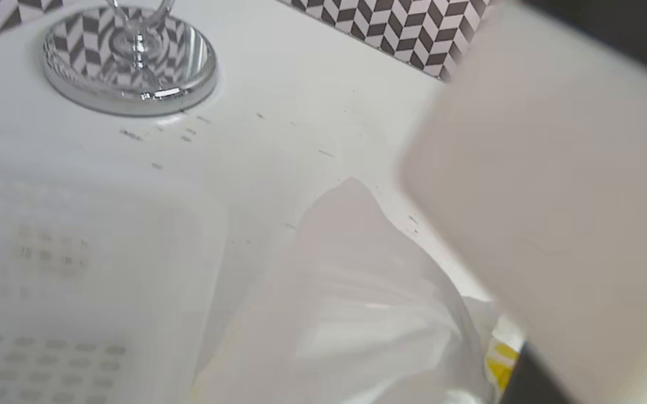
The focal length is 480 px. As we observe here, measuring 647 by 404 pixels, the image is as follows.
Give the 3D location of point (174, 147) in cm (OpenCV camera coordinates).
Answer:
(-12.5, -4.6, 44.1)

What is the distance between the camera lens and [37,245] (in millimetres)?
307

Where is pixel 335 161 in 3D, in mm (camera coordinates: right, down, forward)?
(16, -38, 467)

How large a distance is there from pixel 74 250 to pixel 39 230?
21 mm

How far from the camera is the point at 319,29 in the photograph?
61.2 cm

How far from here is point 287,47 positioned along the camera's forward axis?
1.892 ft

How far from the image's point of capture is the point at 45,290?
31.9cm

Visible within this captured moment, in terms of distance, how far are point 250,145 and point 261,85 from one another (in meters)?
0.09

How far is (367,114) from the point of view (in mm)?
527

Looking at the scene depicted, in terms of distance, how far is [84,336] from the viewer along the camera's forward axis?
1.082 feet

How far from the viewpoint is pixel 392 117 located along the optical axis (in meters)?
0.54

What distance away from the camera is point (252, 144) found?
0.46 metres

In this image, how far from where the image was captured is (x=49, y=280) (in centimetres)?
31.7

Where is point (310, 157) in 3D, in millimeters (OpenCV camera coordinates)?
(-8, -41, 462)
